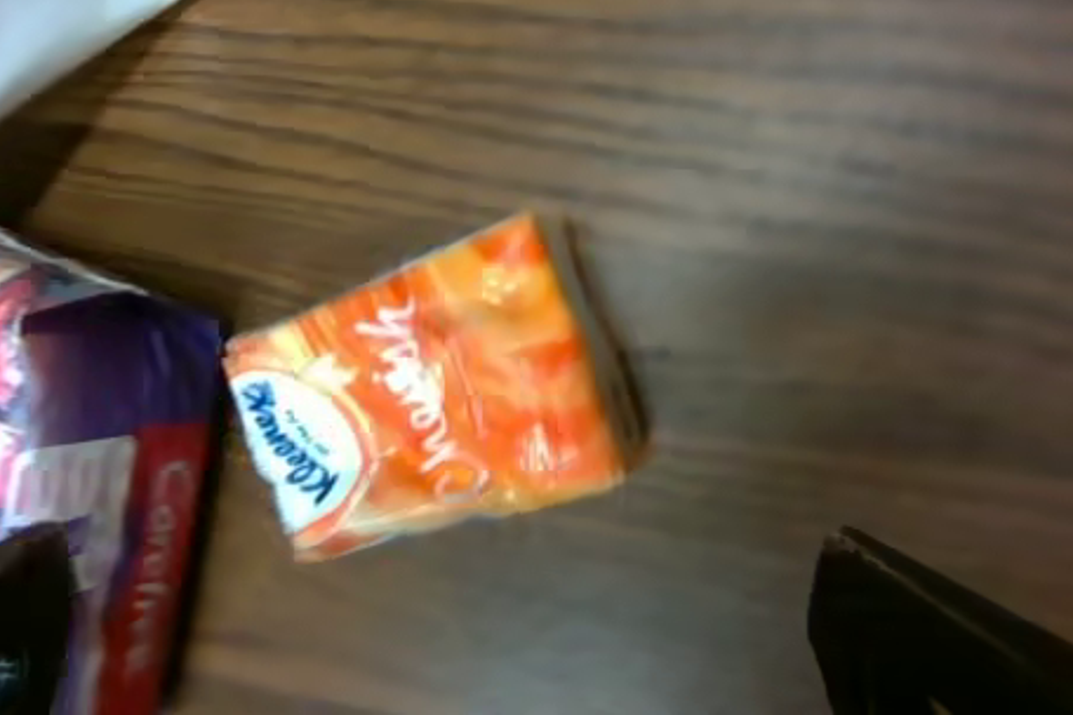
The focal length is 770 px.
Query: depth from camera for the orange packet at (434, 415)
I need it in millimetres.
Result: About 144 millimeters
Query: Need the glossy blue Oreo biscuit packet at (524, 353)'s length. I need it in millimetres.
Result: I can't find the glossy blue Oreo biscuit packet in this picture.
